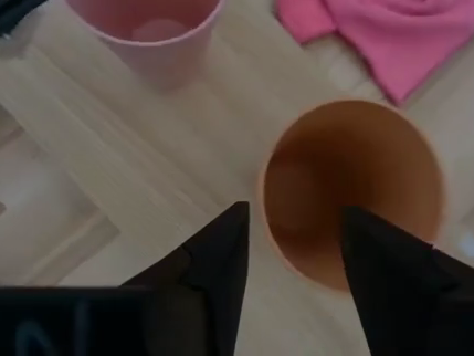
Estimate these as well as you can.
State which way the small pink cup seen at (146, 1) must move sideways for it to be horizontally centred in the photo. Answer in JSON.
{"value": "right"}
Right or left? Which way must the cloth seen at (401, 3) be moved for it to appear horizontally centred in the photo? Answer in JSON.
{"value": "left"}
